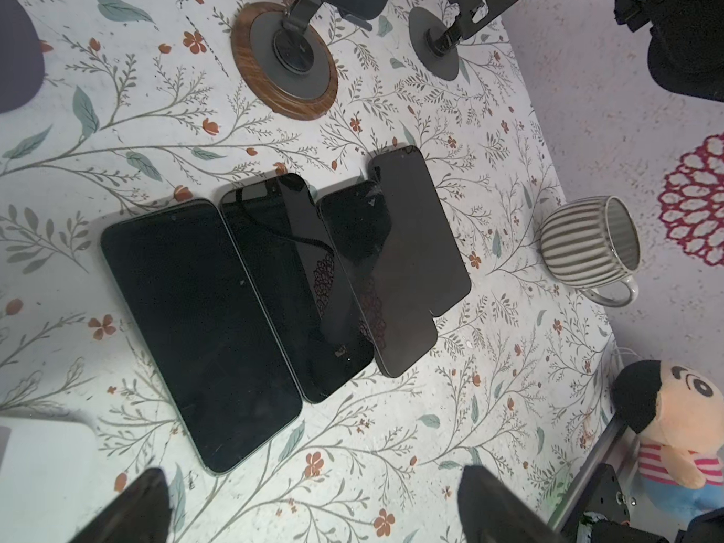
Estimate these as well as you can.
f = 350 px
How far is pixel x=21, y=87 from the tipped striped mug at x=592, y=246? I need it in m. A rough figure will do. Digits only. 0.51
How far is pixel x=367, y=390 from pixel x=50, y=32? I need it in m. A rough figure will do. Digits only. 0.29
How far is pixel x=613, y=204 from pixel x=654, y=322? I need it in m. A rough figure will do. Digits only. 0.24
